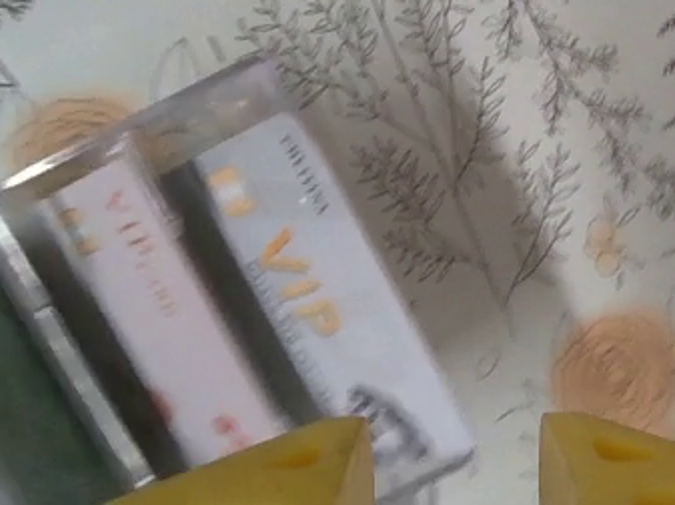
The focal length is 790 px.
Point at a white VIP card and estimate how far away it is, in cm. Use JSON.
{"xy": [315, 273], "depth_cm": 17.4}
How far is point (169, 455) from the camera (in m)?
0.186
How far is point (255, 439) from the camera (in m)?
0.177
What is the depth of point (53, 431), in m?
0.179
